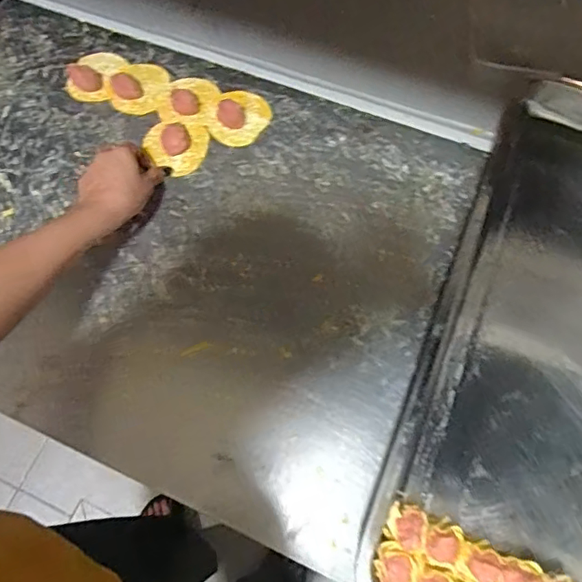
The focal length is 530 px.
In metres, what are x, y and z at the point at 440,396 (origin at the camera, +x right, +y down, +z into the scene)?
(0.144, 0.098, 0.531)

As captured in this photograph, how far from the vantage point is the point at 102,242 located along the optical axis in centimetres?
58.0

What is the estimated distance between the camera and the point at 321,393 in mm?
533

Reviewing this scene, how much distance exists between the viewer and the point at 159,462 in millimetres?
515

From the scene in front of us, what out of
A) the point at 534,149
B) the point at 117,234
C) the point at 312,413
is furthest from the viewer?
the point at 534,149

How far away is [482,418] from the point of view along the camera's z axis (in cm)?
52.7

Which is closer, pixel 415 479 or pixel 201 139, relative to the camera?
pixel 415 479

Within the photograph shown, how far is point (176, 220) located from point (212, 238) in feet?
0.159

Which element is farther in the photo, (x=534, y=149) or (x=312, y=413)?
(x=534, y=149)

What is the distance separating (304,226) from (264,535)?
302 mm

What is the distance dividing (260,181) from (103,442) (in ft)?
1.050

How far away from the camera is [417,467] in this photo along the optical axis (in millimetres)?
510

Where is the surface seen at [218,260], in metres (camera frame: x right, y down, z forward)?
(-0.079, -0.035, 0.577)

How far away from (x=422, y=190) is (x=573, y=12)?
37.5 centimetres

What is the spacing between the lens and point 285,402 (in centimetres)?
52.9

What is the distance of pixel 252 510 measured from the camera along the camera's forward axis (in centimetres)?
50.1

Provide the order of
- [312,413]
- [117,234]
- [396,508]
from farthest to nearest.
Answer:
[117,234] > [312,413] > [396,508]

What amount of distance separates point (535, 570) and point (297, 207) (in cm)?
39.3

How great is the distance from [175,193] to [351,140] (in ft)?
0.732

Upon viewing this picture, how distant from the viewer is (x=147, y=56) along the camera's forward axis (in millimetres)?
677

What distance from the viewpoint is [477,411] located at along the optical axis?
0.530m

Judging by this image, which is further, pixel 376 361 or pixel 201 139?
pixel 201 139

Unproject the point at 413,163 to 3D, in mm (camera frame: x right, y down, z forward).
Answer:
(147, -155, 623)
